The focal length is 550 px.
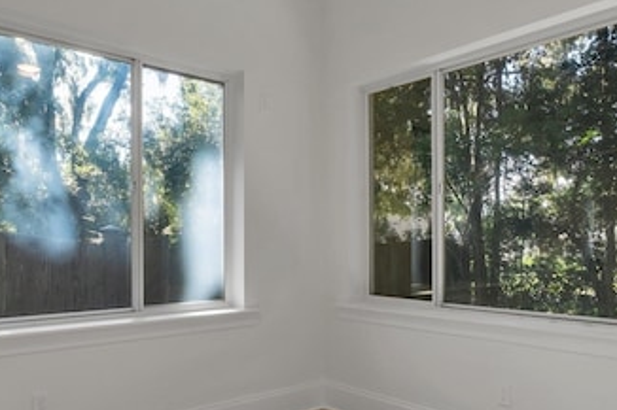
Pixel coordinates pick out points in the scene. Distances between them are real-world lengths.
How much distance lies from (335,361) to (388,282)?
0.69 metres

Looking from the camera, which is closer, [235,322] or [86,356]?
[86,356]

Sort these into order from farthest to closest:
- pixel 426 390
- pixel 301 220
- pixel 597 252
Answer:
pixel 301 220, pixel 426 390, pixel 597 252

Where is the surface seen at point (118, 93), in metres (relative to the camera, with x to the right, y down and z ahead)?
(-1.09, -0.63, 3.25)

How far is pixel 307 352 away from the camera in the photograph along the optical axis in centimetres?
383

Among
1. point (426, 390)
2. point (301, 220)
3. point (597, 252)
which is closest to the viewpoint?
point (597, 252)

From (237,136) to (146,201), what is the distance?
74cm

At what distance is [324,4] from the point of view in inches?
162

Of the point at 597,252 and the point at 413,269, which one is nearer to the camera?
the point at 597,252

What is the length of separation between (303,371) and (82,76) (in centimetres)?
234

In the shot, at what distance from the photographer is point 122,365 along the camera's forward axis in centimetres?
299

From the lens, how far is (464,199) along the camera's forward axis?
3302 millimetres

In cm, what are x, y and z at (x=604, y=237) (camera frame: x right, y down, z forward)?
(145, 16, 266)

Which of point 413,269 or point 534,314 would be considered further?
point 413,269

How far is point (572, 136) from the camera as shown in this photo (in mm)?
2794

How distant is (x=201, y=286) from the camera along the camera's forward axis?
355 centimetres

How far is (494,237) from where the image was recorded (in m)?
3.12

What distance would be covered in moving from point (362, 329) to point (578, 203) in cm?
161

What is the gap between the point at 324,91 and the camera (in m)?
4.08

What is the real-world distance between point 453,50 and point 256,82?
127 centimetres

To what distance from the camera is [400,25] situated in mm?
3522

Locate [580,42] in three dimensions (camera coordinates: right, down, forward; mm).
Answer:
(1367, -808, 2804)

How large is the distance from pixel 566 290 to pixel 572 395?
0.53 meters
